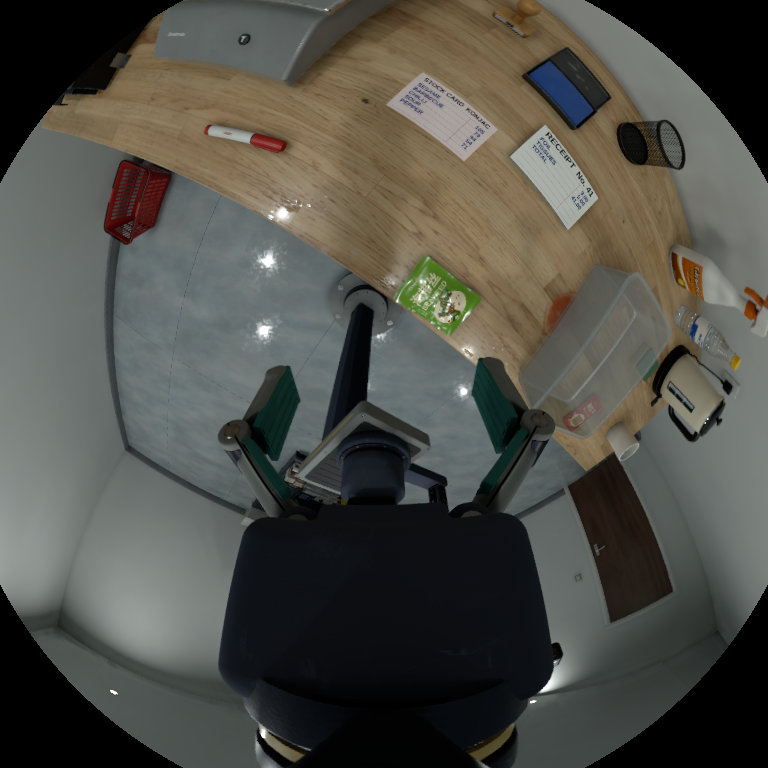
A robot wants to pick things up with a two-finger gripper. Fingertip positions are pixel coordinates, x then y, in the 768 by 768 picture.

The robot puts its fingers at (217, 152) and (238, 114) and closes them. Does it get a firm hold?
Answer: Yes

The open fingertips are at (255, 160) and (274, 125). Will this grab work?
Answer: Yes

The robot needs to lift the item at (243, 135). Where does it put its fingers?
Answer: [[239, 149], [251, 125]]

